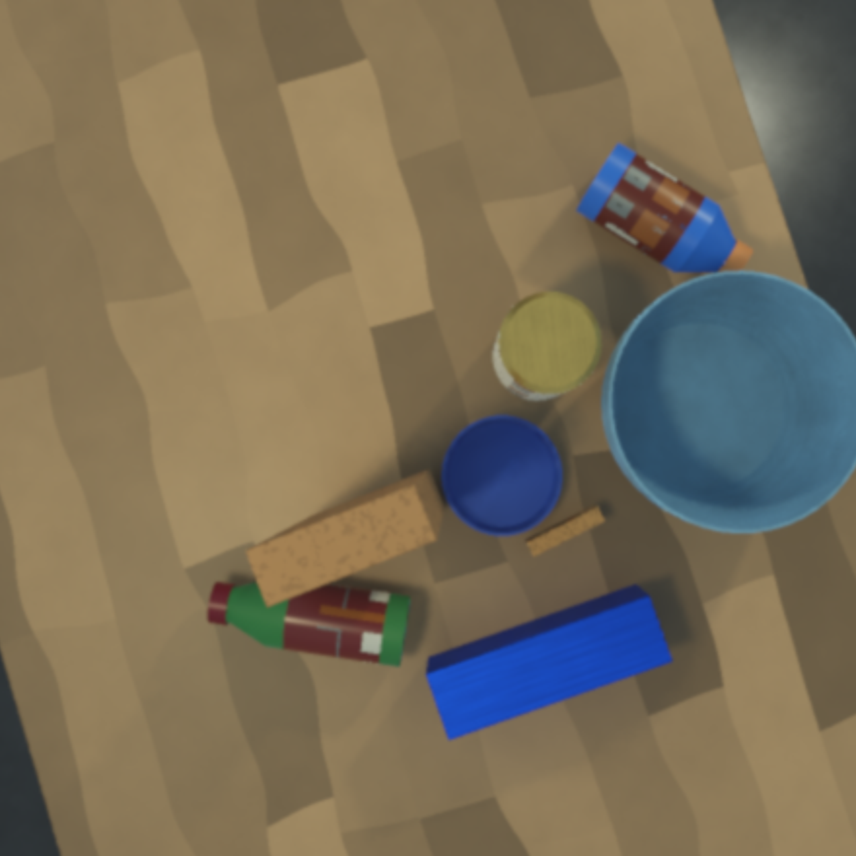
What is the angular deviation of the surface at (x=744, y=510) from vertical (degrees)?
10°
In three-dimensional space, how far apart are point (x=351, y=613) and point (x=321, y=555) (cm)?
20.4 cm
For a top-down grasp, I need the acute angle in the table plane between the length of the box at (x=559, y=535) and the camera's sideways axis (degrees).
26°
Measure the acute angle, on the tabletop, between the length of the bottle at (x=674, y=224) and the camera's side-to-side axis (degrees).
32°
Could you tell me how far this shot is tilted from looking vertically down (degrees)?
2°
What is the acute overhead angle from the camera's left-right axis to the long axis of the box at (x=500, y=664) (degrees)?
19°
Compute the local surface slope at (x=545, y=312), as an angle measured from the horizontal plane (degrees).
0°
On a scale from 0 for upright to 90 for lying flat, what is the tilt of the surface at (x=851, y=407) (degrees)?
2°
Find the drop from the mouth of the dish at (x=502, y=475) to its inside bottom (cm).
1.7 cm
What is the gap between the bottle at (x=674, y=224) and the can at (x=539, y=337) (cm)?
7.0 cm
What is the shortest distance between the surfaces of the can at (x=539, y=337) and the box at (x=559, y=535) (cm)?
8.6 cm
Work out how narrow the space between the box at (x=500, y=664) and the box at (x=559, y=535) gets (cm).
4.7 cm
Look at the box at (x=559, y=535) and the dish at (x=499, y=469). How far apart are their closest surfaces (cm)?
0.7 cm
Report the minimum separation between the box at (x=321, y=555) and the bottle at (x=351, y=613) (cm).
1.8 cm
